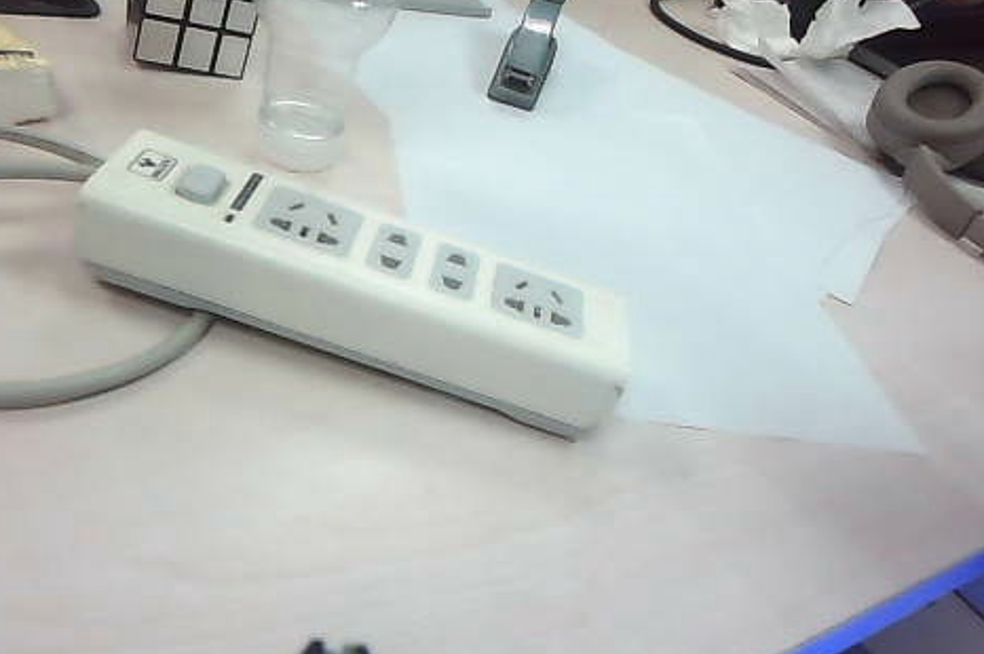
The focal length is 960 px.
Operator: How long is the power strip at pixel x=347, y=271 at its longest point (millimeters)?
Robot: 194 millimeters
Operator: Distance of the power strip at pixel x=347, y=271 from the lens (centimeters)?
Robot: 32.3 centimeters
